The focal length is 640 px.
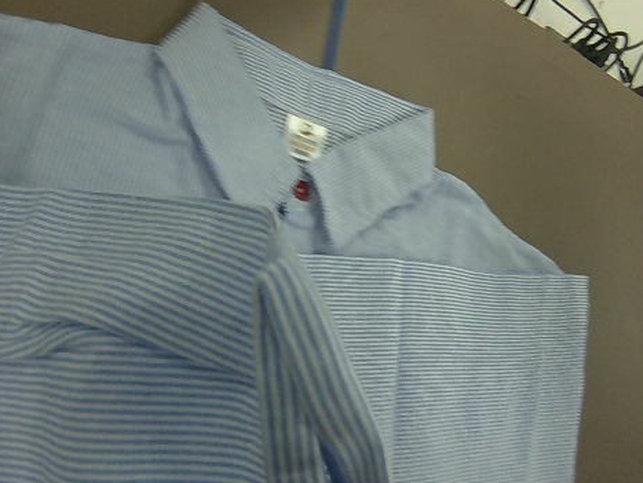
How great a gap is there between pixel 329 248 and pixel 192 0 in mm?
162

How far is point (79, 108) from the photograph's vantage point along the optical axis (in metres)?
0.304

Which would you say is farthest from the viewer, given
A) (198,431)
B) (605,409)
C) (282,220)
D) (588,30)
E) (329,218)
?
(588,30)

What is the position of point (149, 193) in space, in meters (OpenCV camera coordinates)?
(-0.085, -0.024, 0.319)

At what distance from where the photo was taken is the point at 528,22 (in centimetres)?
58.1

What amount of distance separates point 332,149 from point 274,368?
244 mm

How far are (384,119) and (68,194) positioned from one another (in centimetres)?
22.3

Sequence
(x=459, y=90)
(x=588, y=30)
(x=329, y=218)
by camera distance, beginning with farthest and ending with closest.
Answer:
(x=588, y=30) → (x=459, y=90) → (x=329, y=218)

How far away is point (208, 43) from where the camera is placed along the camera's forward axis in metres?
0.357

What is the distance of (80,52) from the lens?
310 millimetres

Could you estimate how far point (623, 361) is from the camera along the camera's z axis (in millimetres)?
584

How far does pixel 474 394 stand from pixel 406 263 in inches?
4.08

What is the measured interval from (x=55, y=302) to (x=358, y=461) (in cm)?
17.4

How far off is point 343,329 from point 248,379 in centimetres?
7.4

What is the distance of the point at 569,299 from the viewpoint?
54.4cm

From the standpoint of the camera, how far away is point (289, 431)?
17.4 centimetres

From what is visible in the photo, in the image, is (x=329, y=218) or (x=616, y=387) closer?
(x=329, y=218)

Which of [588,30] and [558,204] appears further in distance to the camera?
[588,30]

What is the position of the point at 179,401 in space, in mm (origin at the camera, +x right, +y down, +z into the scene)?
(-68, 77, 311)

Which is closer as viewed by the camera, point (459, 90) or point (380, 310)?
point (380, 310)

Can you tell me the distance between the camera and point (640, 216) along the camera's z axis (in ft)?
2.152

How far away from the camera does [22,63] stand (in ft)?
0.963

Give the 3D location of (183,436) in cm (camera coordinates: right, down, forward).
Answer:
(-6.5, 9.3, 30.8)
